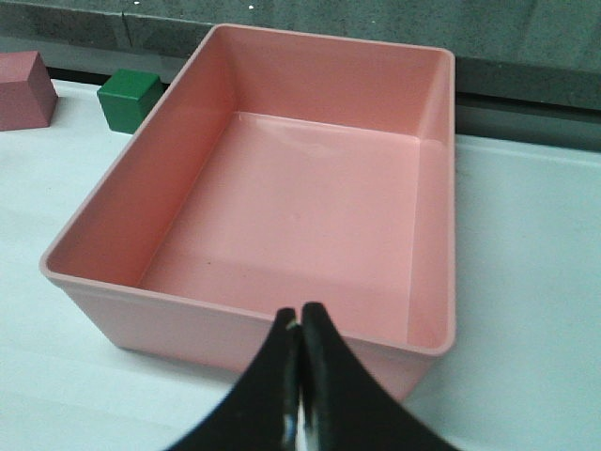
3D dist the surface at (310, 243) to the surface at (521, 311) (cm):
17.9
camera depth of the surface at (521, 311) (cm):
37.1
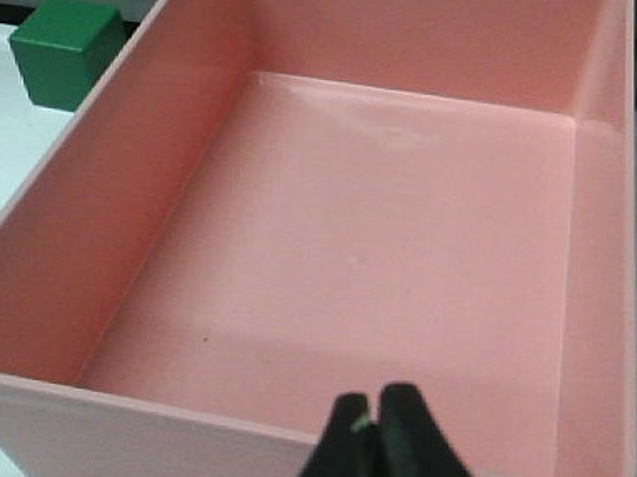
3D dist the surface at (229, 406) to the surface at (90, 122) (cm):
14.0
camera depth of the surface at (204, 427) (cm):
26.2
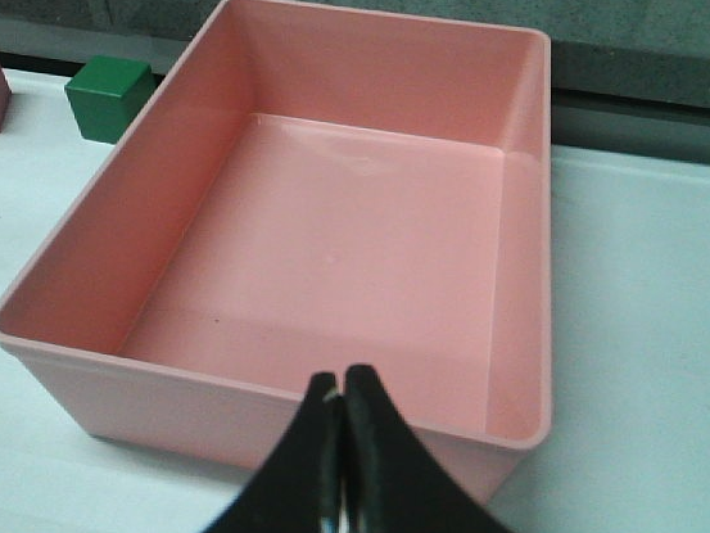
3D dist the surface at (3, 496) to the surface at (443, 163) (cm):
36.6
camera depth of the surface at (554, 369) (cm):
38.6
